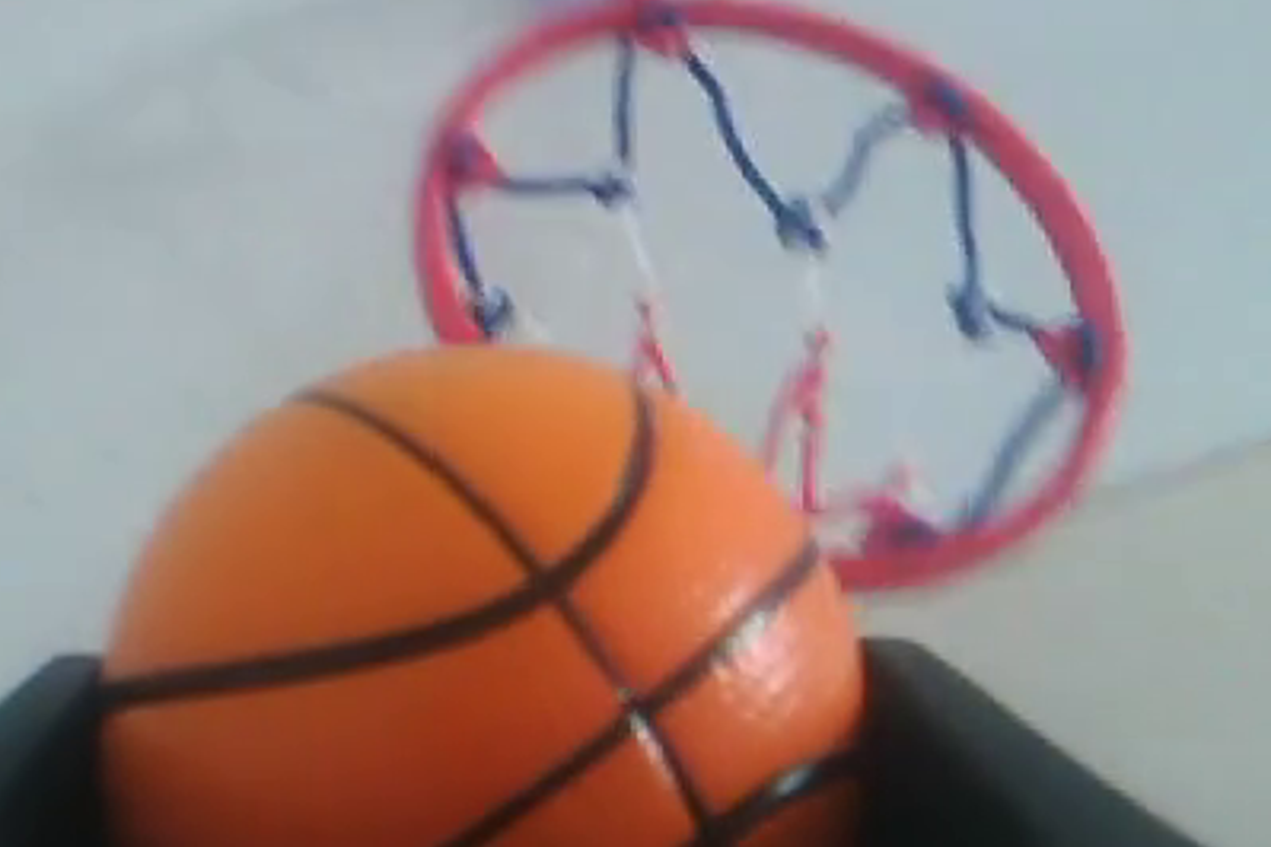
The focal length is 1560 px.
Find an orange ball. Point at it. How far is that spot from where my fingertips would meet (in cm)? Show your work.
Where the fingertips would meet: at (500, 831), depth ≈ 12.0 cm
Orange ball: at (488, 651), depth ≈ 9.8 cm
Ahead = object depth - fingertip depth = 9.8 - 12.0 = -2.2 cm
Right of the fingertips ≈ -0.1 cm
Down from the fingertips ≈ -1.7 cm
Straight-line distance = sqrt(ahead^2 + right^2 + down^2) = sqrt((-2.2)^2 + (-0.1)^2 + (-1.7)^2) = 2.8 cm
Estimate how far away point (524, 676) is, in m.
0.097
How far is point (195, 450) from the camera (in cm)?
32.2
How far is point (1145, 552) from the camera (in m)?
0.486
